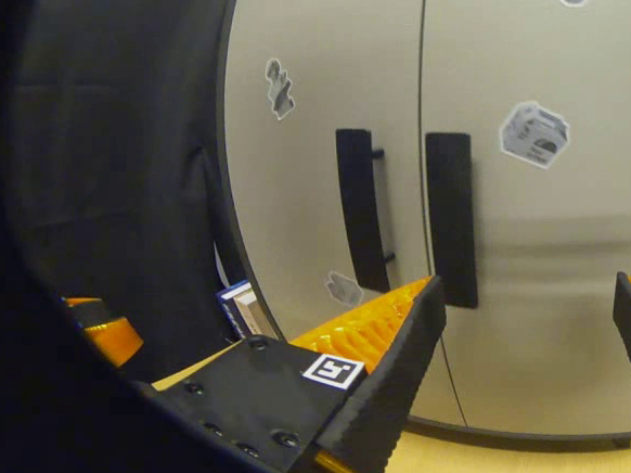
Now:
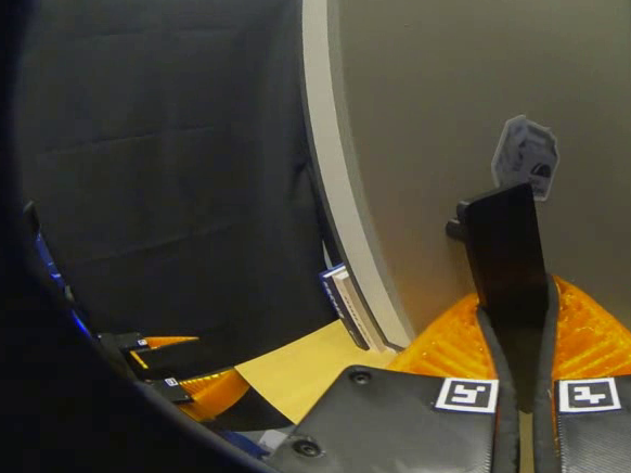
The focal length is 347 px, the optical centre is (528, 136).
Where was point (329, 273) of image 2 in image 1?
[228, 294]
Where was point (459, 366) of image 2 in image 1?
on the gripper
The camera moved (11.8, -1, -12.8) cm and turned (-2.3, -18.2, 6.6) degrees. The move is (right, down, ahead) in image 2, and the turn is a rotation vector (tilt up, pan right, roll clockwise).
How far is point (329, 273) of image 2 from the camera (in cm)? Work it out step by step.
In image 1: (228, 294)
Lens distortion: too large to triangulate
Depth ≈ 61.5 cm
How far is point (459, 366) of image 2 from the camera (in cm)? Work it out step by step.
In image 1: it moves with the camera, so can't triangulate
Depth ≈ 7.5 cm
